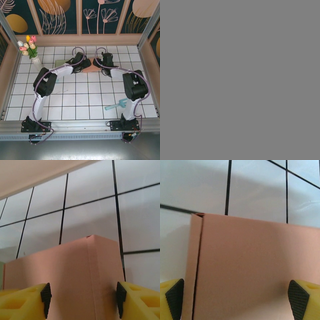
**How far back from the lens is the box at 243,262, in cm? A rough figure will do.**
9

